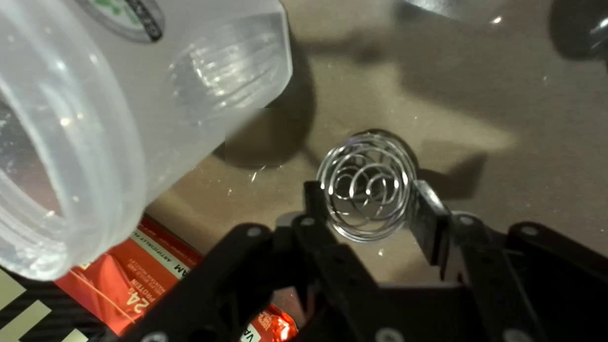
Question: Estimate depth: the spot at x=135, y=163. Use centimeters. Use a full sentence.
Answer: The spot at x=135, y=163 lies at roughly 8.9 cm from the camera.

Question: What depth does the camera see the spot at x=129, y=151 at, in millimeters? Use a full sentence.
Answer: The camera is separated from the spot at x=129, y=151 by 86 mm.

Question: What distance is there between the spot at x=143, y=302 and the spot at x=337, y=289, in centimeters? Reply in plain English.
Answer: Straight-line distance, the spot at x=143, y=302 to the spot at x=337, y=289: 19.8 cm.

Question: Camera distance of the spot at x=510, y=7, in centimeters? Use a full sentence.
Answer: Seen from the camera, the spot at x=510, y=7 lies at a depth of 14.0 cm.

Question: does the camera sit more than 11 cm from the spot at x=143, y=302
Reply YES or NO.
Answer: YES.

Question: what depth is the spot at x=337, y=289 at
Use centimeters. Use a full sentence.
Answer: The depth of the spot at x=337, y=289 is 8.7 cm.

